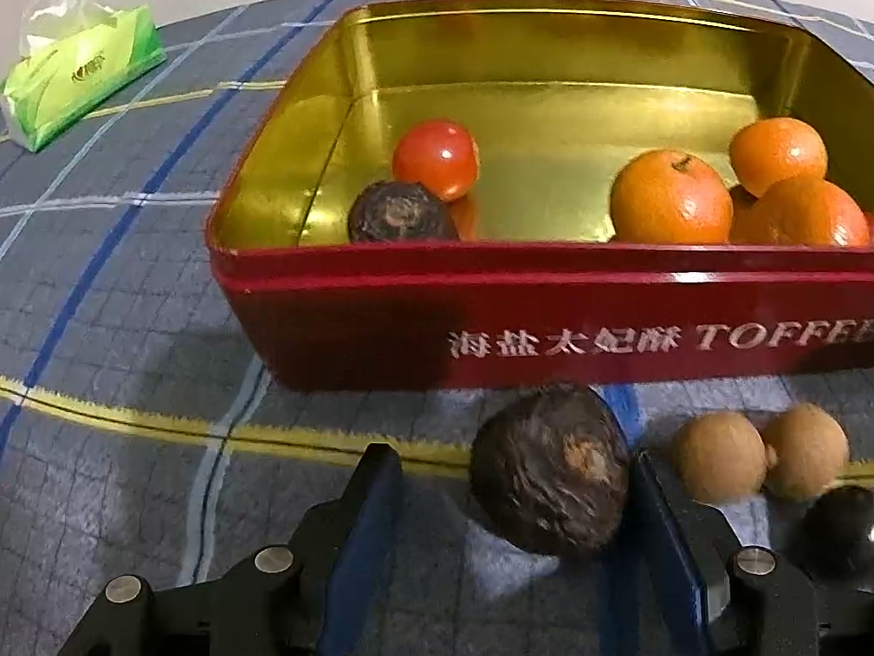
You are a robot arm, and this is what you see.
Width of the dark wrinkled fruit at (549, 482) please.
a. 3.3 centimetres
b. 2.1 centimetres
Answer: a
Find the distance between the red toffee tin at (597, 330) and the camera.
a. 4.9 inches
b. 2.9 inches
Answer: a
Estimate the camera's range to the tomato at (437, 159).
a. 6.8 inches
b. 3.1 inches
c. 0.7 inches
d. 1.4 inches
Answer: a
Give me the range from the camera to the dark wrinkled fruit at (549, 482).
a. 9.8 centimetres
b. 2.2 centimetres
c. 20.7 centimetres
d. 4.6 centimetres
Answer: a
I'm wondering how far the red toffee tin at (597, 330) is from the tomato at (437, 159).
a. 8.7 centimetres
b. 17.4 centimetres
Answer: a
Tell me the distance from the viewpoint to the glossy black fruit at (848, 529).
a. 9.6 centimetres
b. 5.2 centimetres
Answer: a
